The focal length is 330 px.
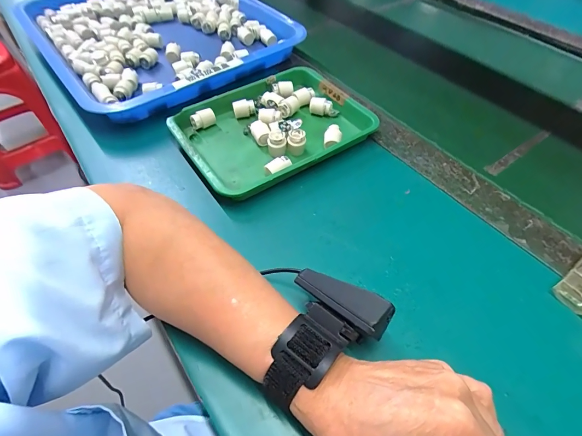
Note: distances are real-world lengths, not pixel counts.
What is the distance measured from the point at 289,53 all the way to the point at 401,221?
0.34 m

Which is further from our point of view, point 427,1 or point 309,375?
point 427,1

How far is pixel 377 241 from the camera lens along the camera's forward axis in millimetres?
321

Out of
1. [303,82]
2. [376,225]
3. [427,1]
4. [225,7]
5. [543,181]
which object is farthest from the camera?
[427,1]

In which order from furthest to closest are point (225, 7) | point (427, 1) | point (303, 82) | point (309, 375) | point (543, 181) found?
point (427, 1) > point (225, 7) > point (303, 82) > point (543, 181) > point (309, 375)

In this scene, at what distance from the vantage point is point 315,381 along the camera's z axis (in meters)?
0.19

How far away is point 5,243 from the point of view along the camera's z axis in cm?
18.4

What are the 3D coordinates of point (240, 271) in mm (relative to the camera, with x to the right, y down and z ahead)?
(-35, 38, 235)

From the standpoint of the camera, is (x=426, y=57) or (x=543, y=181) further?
(x=426, y=57)

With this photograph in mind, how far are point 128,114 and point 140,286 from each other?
0.27 meters

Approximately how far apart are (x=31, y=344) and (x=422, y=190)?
1.136ft

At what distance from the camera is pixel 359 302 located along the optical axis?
231 mm

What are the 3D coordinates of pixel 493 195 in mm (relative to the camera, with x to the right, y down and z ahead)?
(217, -24, 358)

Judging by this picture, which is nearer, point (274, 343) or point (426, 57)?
point (274, 343)

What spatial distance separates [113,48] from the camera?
0.52 meters

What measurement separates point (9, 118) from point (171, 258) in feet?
5.68

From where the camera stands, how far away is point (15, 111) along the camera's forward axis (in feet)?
4.73

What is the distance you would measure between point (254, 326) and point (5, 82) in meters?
1.60

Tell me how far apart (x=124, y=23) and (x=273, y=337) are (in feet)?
1.99

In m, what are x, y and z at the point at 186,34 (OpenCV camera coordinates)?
(-0.183, -0.322, 0.586)

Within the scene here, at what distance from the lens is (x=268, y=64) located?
50.0 cm

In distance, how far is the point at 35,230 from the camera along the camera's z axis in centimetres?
19.4

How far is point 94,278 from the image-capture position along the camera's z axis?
0.695 feet
